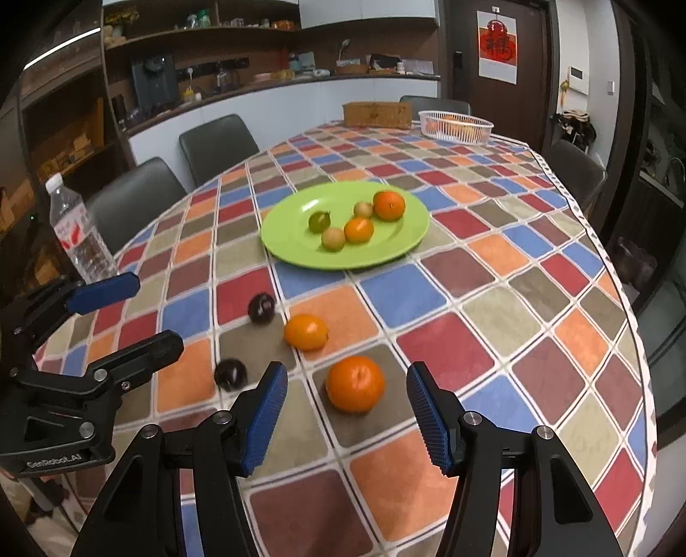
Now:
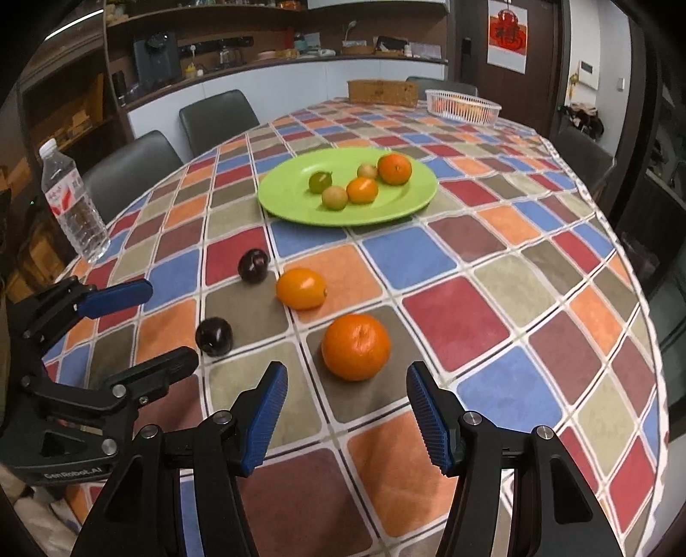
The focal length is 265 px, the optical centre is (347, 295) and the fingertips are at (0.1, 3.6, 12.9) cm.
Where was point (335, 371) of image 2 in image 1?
[338, 405]
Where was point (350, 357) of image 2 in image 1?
[350, 394]
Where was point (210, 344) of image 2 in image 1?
[228, 382]
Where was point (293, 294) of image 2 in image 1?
[299, 337]
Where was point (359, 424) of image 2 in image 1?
[360, 448]
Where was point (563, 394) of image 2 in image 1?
[544, 416]
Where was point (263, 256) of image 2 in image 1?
[270, 299]
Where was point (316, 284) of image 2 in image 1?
[319, 328]
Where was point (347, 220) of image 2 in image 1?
[345, 263]
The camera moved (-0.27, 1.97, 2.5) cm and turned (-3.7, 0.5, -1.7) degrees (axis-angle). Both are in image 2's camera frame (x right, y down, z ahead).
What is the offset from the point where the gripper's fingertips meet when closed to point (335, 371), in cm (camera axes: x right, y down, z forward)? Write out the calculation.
In image 1: (338, 405)
Lens distortion: too large to triangulate
Estimated depth ≈ 14.7 cm
Right of the camera ≈ -0.6 cm
Down from the camera ≈ 4.4 cm
Offset = (right, down, depth) - fingertips = (-0.6, 4.4, 14.7) - (0.1, 3.6, 12.9) = (-0.7, 0.8, 1.8) cm
If I closed now, would that point be between the fingertips? no
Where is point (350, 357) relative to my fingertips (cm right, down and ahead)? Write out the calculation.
In image 1: (350, 394)
Lens distortion: too large to triangulate
Estimated depth ≈ 14.1 cm
Right of the camera = (x - centre x) × depth / focal length = (350 - 347) × 14.1 / 265 = 0.2 cm
Down from the camera = (y - centre y) × depth / focal length = (357 - 295) × 14.1 / 265 = 3.3 cm
Offset = (right, down, depth) - fingertips = (0.2, 3.3, 14.1) - (0.1, 3.6, 12.9) = (0.1, -0.3, 1.2) cm
If I closed now, would that point be between the fingertips? maybe
